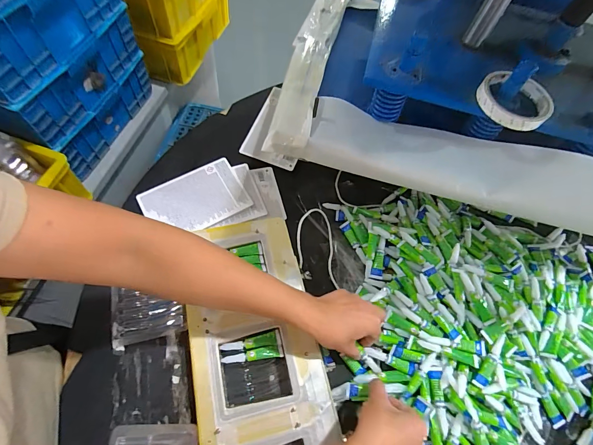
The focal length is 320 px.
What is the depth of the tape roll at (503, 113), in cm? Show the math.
Edges: (476, 99), (552, 99)
True size ≈ 9.9 cm
Size in pixels = 552 - 476 = 76 px
Depth = focal length × true size / size in pixels = 320 × 9.9 / 76 = 41.7 cm
